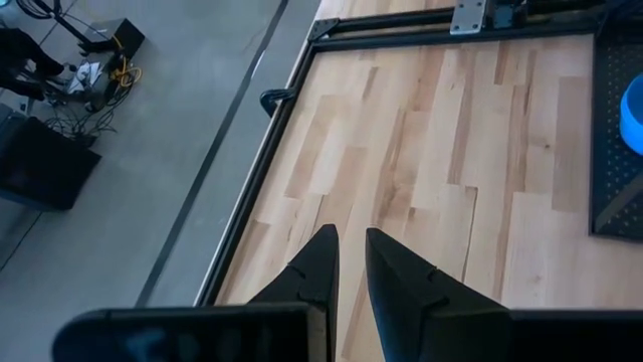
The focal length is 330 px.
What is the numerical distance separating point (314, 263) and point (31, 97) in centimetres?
373.0

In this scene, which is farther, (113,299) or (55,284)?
(55,284)

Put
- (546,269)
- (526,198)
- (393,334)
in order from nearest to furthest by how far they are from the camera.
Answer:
(393,334), (546,269), (526,198)

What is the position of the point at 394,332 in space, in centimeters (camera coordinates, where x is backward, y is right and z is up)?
(-7.6, 1.6, -3.5)

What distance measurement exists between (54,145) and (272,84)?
5.071 feet

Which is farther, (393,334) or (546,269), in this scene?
(546,269)

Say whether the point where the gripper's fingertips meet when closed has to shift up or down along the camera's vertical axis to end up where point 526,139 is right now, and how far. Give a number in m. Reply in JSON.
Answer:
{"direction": "up", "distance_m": 0.083}

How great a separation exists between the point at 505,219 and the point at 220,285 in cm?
44.3

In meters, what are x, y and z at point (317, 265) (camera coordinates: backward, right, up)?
(-0.076, -0.001, -0.019)

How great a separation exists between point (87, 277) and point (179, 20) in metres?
2.302

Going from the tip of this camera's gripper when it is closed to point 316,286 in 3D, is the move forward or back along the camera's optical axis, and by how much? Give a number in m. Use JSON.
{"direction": "back", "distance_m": 0.043}

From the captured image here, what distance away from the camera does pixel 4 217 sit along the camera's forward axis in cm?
254.4

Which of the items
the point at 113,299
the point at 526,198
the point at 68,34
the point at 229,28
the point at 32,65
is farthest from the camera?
the point at 68,34

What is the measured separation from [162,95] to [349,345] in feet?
8.603

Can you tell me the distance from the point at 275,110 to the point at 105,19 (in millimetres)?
4044

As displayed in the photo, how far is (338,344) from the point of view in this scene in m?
0.434

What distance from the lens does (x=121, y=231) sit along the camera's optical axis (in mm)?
2008

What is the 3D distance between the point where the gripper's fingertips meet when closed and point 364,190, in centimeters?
41.5

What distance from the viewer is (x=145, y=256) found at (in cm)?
184.1

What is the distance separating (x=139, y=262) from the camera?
72.20 inches

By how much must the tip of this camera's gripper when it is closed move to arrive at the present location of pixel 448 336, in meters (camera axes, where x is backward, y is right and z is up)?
(0.059, 0.009, -0.005)

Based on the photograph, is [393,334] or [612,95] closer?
[393,334]

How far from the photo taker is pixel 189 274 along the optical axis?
166.5 centimetres

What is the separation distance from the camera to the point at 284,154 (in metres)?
0.617

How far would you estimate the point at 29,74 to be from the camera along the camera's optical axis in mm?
2648

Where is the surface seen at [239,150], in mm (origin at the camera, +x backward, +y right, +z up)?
(-1923, -501, 199)

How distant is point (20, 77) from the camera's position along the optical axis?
2.709 m
